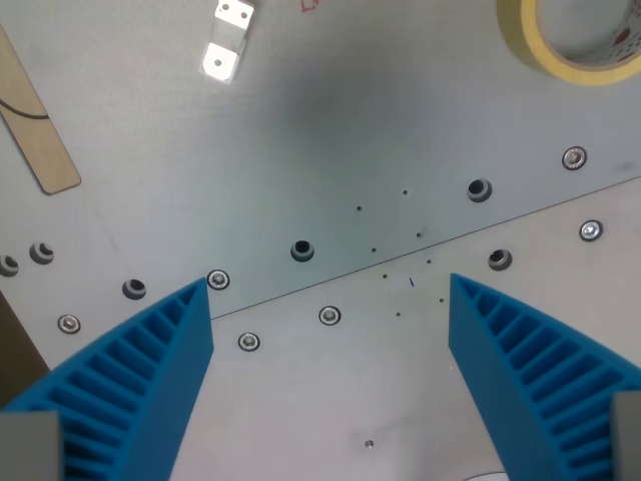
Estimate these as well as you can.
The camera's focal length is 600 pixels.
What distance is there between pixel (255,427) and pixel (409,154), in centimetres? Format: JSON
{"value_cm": 27.7}
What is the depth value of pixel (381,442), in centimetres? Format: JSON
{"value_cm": 55.1}
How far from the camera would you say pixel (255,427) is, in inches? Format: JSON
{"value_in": 21.3}
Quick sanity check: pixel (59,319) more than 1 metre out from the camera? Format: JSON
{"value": false}
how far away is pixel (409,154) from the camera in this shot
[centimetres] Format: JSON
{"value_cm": 44.4}
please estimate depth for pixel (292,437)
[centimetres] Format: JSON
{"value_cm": 54.6}
